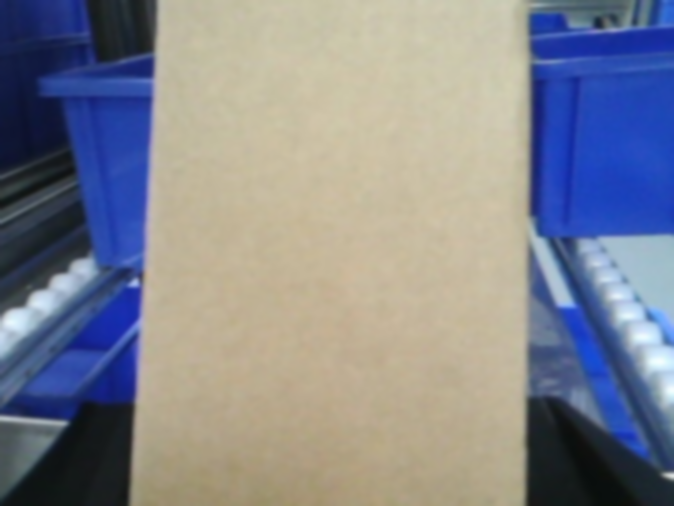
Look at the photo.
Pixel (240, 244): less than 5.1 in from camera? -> Yes
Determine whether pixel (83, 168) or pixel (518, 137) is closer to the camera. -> I'd say pixel (518, 137).
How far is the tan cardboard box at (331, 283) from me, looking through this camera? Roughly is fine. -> 3 in or so.
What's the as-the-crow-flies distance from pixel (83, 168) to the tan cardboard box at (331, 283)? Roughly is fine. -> ~22 in
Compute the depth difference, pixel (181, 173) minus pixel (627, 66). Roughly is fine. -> Roughly -19 in.
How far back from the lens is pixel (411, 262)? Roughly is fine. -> About 3 in from the camera.
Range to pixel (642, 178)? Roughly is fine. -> The camera is 25 in from pixel (642, 178).
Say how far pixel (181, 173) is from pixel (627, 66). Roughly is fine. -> roughly 23 in
